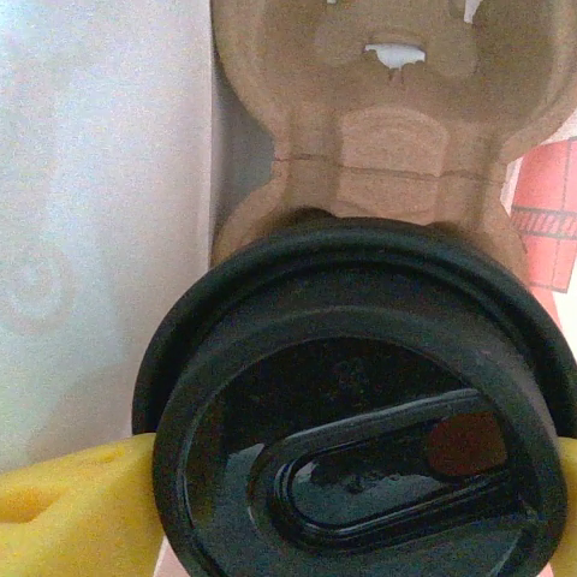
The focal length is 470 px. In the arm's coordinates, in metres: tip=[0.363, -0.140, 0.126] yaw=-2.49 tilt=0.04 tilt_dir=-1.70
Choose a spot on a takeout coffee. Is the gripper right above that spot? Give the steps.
Takeout coffee: pixel (358, 397)
Where the gripper would land: (352, 459)
Gap right in the image ≈ 0.001 m
Gap up in the image ≈ 0.021 m
Image right, in the arm's axes = (cos(yaw), sin(yaw)) = (cos(-2.49), sin(-2.49)) = (-0.795, -0.606)
Image up, in the arm's axes = (-sin(yaw), cos(yaw)) = (0.606, -0.795)
Move = gap right · image right + gap up · image up = 0.001 · (-0.795, -0.606) + 0.021 · (0.606, -0.795) = (0.012, -0.017) m
Target = tip + move = (0.363, -0.140) + (0.012, -0.017) = (0.375, -0.157) m
Distance to move = √(0.012² + (-0.017)²) = 0.021 m
Lined up (within 0.02 m)? 0.021 ≥ 0.02, so no
